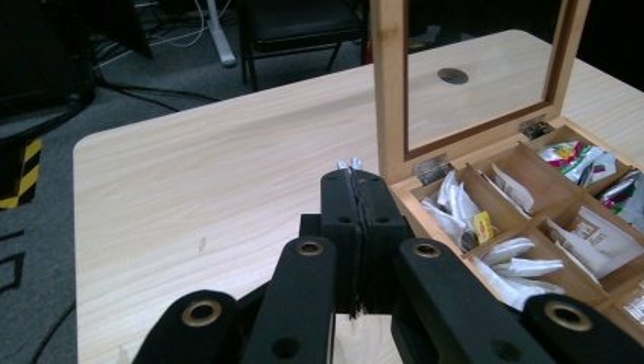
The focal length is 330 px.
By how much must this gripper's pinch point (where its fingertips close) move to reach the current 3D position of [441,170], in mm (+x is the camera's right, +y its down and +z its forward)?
(99, -18, 186)

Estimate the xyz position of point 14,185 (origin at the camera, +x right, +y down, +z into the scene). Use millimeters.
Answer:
(-1116, 13, 1186)

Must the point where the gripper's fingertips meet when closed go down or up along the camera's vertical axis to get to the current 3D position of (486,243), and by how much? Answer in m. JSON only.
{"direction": "down", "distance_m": 0.039}

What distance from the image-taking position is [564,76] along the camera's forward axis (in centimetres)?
33.1

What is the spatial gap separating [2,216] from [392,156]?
4.629ft

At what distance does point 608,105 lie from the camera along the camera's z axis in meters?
0.49

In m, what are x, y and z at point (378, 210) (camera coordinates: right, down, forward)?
(0.015, 0.007, 0.089)

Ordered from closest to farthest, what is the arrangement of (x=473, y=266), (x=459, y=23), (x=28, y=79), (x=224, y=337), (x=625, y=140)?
1. (x=224, y=337)
2. (x=473, y=266)
3. (x=459, y=23)
4. (x=625, y=140)
5. (x=28, y=79)

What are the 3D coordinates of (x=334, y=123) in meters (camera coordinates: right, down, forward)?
(0.017, -0.080, 0.451)

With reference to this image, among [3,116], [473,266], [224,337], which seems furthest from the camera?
[3,116]

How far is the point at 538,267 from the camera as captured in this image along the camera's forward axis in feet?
0.79

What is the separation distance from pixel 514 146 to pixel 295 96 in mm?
300

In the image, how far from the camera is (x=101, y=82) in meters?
1.57

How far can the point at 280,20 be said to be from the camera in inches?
44.28

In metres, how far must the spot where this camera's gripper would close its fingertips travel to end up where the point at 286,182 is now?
0.27

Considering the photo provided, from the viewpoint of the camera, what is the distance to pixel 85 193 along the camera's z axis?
36.6 centimetres

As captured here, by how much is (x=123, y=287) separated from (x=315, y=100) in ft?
1.09

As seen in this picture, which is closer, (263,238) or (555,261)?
(555,261)

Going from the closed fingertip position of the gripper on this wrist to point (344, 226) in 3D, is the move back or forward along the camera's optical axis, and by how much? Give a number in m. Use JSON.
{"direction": "back", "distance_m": 0.031}

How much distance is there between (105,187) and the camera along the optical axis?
14.63 inches

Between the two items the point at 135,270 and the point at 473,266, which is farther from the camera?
the point at 135,270

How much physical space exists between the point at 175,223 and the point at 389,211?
0.31 meters

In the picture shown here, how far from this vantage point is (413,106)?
0.27 metres

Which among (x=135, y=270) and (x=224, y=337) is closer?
(x=224, y=337)

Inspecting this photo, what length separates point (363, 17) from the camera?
3.909 ft

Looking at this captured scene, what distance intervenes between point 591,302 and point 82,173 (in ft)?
1.66

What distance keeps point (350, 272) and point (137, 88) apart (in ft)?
5.93
